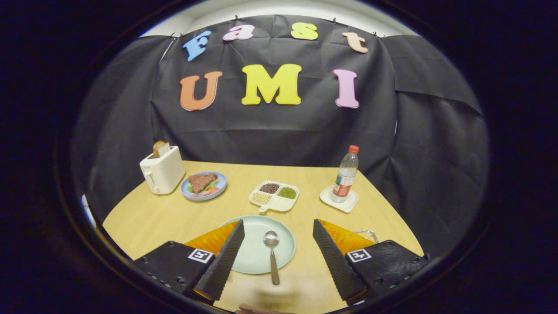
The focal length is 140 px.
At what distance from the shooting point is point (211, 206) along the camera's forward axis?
407 mm

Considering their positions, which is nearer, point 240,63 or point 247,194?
point 247,194

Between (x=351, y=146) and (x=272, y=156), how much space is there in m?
0.573

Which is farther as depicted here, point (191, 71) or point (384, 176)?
point (384, 176)

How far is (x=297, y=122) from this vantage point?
819 millimetres

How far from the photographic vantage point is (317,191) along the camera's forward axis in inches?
20.96

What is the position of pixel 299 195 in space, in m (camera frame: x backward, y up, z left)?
(-0.511, -0.151, -0.061)

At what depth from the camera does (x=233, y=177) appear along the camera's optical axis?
615mm

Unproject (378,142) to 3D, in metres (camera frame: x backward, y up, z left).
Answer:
(-0.814, 0.139, -0.672)

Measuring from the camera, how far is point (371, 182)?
35.90 inches

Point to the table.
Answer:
(144, 218)

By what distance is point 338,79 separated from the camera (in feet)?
2.306

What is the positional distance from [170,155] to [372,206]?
2.667 feet

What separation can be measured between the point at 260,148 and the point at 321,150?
0.391 meters

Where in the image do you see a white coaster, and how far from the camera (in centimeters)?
[347, 205], 43.0 centimeters

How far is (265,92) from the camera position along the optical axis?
74.1 cm

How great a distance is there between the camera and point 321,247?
0.106m

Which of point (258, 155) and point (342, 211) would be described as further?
point (258, 155)

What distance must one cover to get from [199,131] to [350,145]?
101.2 centimetres
